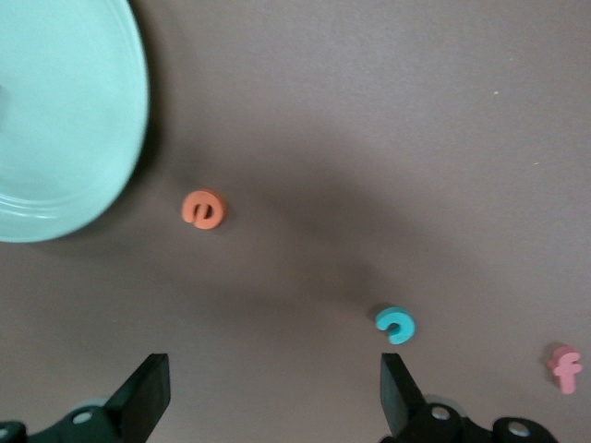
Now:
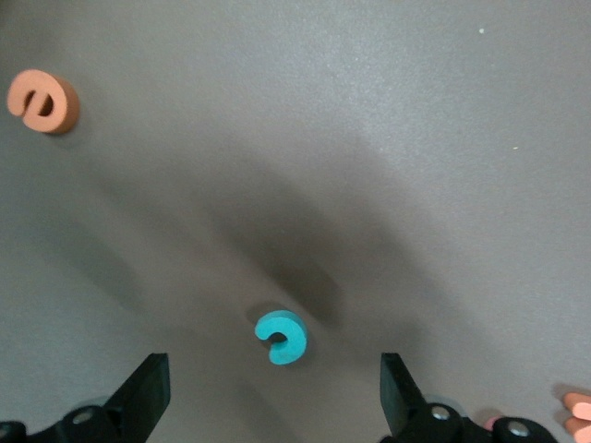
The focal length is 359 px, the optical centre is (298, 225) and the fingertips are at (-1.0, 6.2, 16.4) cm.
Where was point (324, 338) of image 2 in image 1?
[425, 319]
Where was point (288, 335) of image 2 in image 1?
[400, 323]
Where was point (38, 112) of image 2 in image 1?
[203, 217]
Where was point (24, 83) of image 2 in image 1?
[192, 201]
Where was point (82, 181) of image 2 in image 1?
[237, 253]
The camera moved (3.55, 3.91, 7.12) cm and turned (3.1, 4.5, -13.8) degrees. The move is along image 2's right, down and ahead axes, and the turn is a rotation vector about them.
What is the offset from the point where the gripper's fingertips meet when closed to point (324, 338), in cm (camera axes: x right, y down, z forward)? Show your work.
In image 1: (425, 319)
Lens distortion: small
With the camera's turn undone = (425, 319) rotated by (-3.1, -4.5, 13.8) degrees = (368, 362)
Shift in x = 368 - 324 = 44 px
Pixels from centre = 368 - 298 = 70 px
Depth = (focal length * move right - pixels from centre * move ahead) / shift = (359 * 3.55 - 70 * 7.12) / 44 = (1274.45 - 498.4) / 44 = 776.05 / 44 = 17.6 cm
Right of the camera = (x - centre x) * depth / focal length = (324 - 298) * 17.6 / 359 = 1.3 cm
Down from the camera = (y - centre y) * depth / focal length = (338 - 225) * 17.6 / 359 = 5.5 cm
From the fingertips = (right, down, depth) - fingertips = (1.3, 5.5, 17.6) - (-1.0, 6.2, 16.4) = (2.3, -0.7, 1.2) cm
If I closed now, would that point be between the fingertips? maybe
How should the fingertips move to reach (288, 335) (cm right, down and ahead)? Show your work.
In image 1: (400, 323)
Lens distortion: small
With the camera's turn undone = (400, 323) rotated by (-3.1, -4.5, 13.8) degrees = (343, 361)
Shift in x = 343 - 288 = 55 px
Pixels from centre = 343 - 298 = 45 px
Depth = (focal length * move right - pixels from centre * move ahead) / shift = (359 * 3.55 - 45 * 7.12) / 55 = (1274.45 - 320.4) / 55 = 954.05 / 55 = 17.3 cm
Right of the camera = (x - centre x) * depth / focal length = (288 - 298) * 17.3 / 359 = -0.5 cm
Down from the camera = (y - centre y) * depth / focal length = (335 - 225) * 17.3 / 359 = 5.3 cm
From the fingertips = (right, down, depth) - fingertips = (-0.5, 5.3, 17.3) - (-1.0, 6.2, 16.4) = (0.5, -0.9, 0.9) cm
If I closed now, would that point be between the fingertips? maybe
